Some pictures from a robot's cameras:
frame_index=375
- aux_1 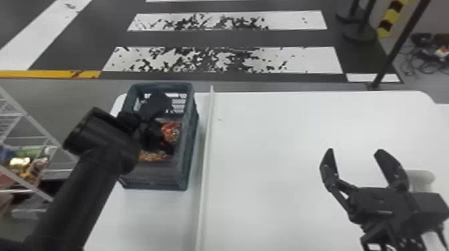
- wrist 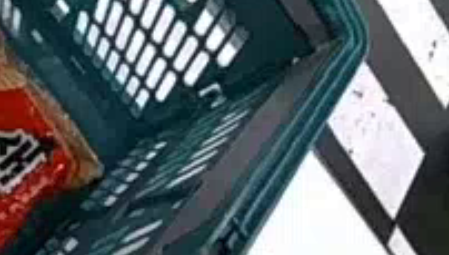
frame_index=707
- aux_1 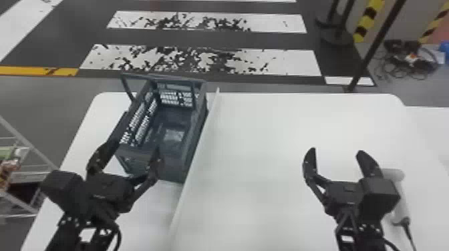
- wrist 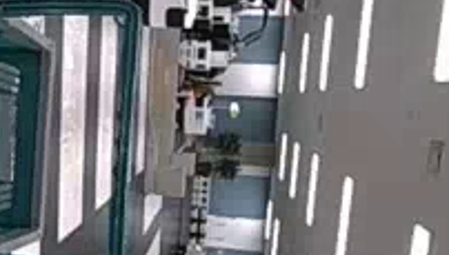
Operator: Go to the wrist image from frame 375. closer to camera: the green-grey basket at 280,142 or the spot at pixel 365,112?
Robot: The green-grey basket at 280,142.
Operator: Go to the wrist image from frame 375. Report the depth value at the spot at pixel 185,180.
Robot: Around 17.8cm.
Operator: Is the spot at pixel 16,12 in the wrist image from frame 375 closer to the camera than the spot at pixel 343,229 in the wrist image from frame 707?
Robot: Yep.
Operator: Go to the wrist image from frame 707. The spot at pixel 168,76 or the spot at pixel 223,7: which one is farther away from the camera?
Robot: The spot at pixel 223,7.
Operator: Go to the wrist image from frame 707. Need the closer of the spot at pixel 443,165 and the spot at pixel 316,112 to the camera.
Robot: The spot at pixel 443,165.
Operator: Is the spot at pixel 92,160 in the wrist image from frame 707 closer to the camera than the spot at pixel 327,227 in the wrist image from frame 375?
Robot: Nope.
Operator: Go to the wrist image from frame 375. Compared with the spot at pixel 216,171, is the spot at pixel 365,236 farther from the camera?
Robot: Yep.
